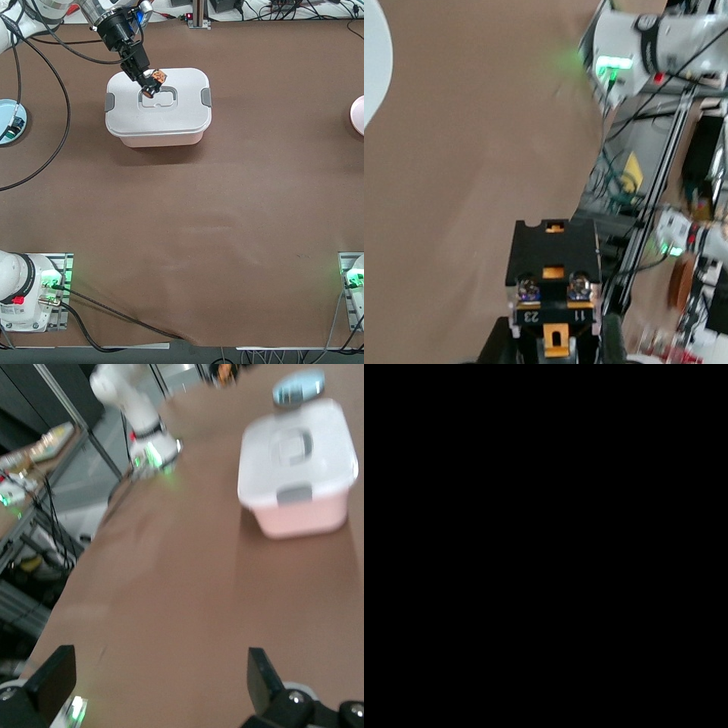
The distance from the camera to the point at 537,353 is 14.2 cm.
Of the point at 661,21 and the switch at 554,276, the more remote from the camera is the point at 661,21.
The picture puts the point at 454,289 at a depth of 63.7 cm.
